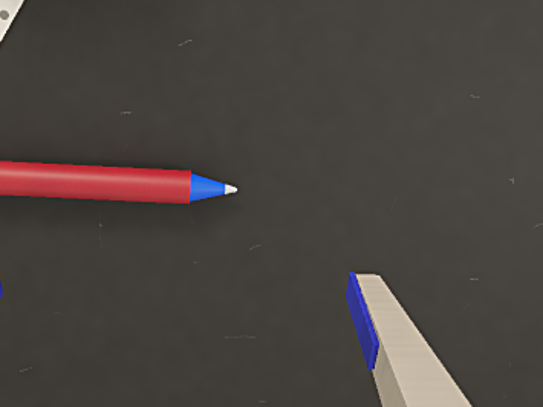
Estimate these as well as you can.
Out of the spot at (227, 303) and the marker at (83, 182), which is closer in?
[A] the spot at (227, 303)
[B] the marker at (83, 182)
B
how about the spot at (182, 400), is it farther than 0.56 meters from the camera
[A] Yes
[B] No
B
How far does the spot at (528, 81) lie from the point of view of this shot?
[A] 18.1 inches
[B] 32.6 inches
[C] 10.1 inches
C
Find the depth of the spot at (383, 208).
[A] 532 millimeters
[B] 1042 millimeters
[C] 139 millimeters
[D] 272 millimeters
D
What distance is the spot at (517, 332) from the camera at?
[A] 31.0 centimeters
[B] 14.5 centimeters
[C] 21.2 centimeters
A
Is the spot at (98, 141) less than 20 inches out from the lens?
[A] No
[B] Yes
B
